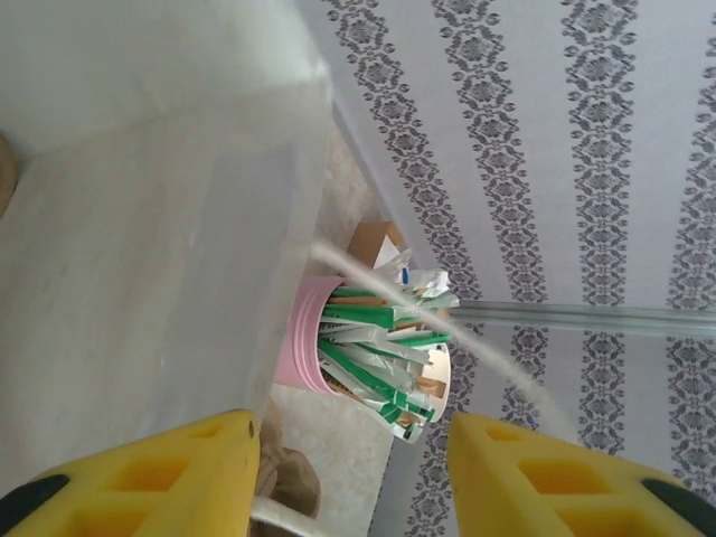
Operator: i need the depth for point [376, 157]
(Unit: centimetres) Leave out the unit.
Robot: 73.1
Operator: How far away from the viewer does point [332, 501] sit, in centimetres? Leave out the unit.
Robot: 65.0
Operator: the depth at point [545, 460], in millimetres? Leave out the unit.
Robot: 70
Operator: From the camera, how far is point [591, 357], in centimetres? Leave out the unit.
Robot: 83.8
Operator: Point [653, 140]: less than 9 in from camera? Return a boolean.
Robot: False
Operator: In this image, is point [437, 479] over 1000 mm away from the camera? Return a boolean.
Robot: False
